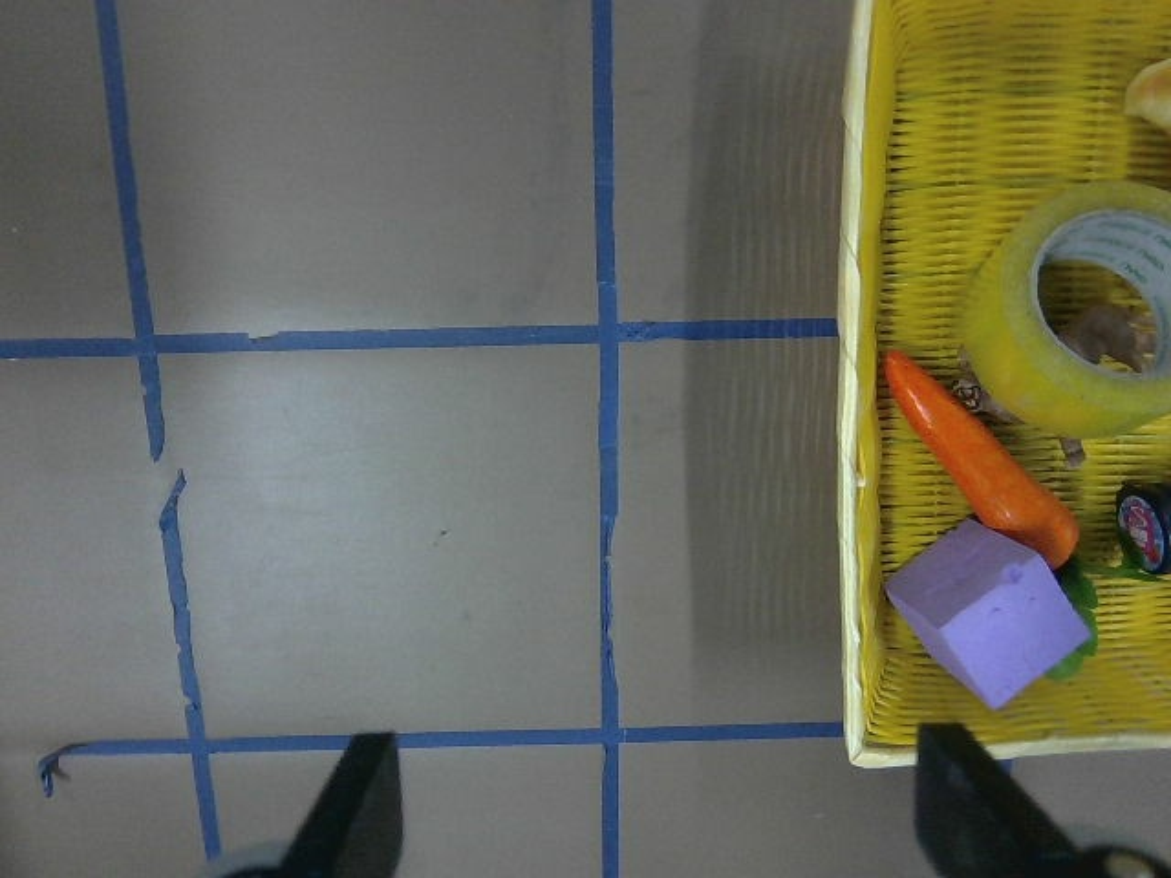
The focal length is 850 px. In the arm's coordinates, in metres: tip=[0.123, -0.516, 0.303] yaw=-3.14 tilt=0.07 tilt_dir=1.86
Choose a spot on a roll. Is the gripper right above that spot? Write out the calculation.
Roll: pixel (1111, 227)
Going straight down, the gripper lands at: (604, 455)
Error right in the picture ≈ 0.235 m
Error up in the picture ≈ 0.110 m
Picture right, in the arm's axes = (cos(yaw), sin(yaw)) = (cos(-3.14), sin(-3.14)) = (-1.000, -0.002)
Picture up, in the arm's axes = (-sin(yaw), cos(yaw)) = (0.002, -1.000)
Move = error right × picture right + error up × picture up = 0.235 × (-1.000, -0.002) + 0.110 × (0.002, -1.000) = (-0.235, -0.110) m
New position = tip + move = (0.123, -0.516) + (-0.235, -0.110) = (-0.112, -0.626) m
Length of the move = √((-0.235)² + (-0.110)²) = 0.259 m
Lined up (within 0.02 m)? 0.259 ≥ 0.02, so no
